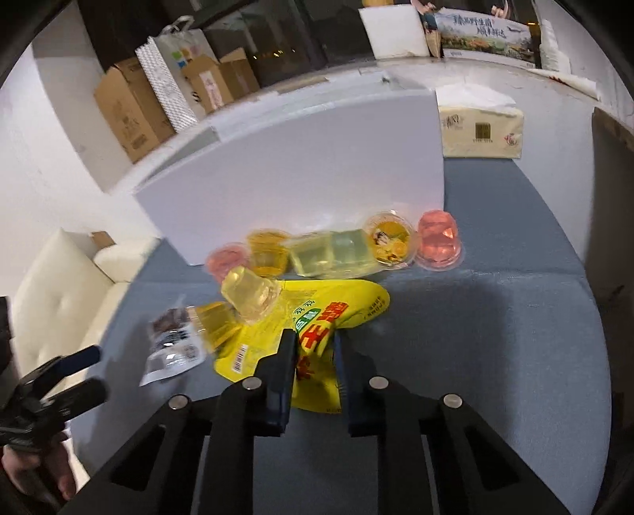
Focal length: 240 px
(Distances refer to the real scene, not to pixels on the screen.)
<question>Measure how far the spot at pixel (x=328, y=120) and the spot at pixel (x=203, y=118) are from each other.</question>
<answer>75.9cm</answer>
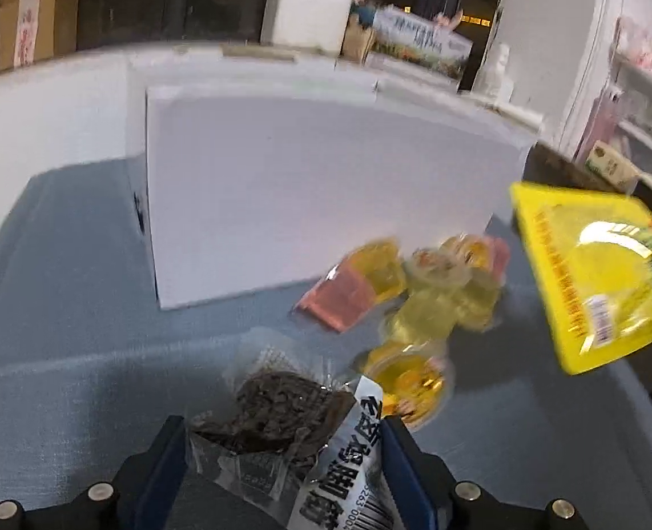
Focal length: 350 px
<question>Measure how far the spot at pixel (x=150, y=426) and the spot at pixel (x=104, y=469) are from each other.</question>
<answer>2.9cm</answer>
